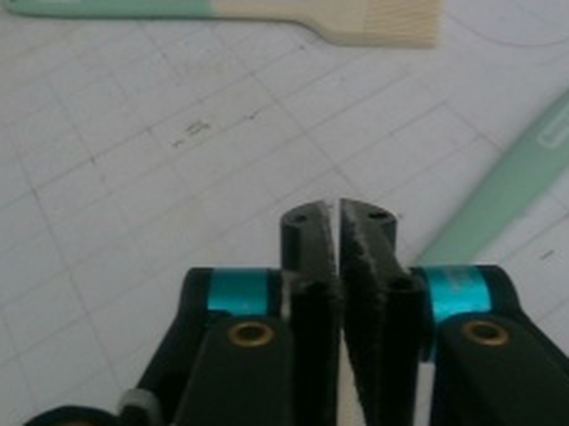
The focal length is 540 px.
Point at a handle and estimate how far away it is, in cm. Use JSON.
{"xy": [38, 3], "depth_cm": 24.8}
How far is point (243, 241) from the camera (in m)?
0.175
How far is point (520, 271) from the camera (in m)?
0.158
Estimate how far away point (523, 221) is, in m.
0.166
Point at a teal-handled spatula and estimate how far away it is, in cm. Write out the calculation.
Location: (555, 137)
Endpoints: (503, 154), (543, 191)
Apparent size = sqrt((543 - 503)**2 + (191 - 154)**2) = 54 px
Physical size ~ 1.7 cm
Distance from the camera = focal length * physical size / apparent size = 540 * 1.7 / 54 = 17.0 cm
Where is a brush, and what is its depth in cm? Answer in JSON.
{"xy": [367, 13], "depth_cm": 21.4}
